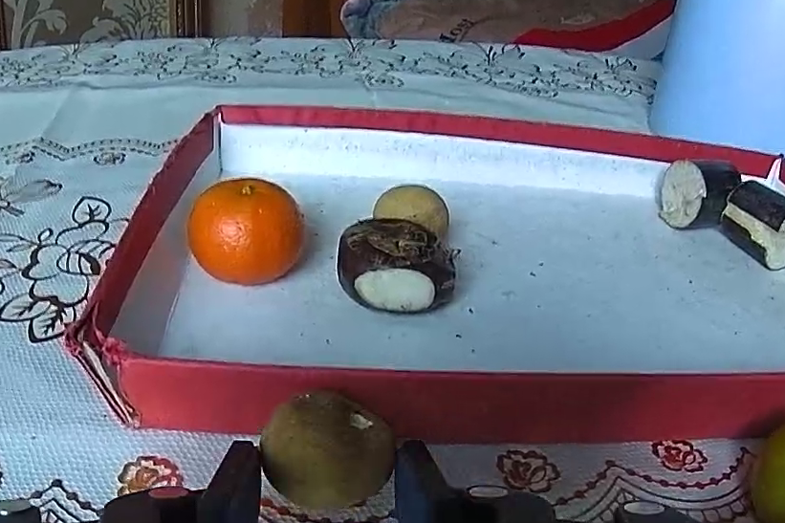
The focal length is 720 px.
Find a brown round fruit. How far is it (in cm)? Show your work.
Pixel: (328, 448)
Edges: (270, 417), (380, 490)
Size in the image = √((380 - 270)² + (490 - 417)²) = 132 px
Real size ≈ 2.9 cm
Distance from the camera = focal length · real size / size in the image = 720 · 2.9 / 132 = 15.8 cm
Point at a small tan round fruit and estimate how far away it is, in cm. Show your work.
Pixel: (411, 208)
Edges: (380, 195), (449, 219)
Size in the image = √((449 - 380)² + (219 - 195)²) = 73 px
Real size ≈ 2.9 cm
Distance from the camera = focal length · real size / size in the image = 720 · 2.9 / 73 = 28.6 cm
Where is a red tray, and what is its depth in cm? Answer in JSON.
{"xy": [535, 400], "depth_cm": 18.8}
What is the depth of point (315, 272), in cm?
27.8
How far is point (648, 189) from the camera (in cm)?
35.2
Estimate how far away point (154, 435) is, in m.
0.201
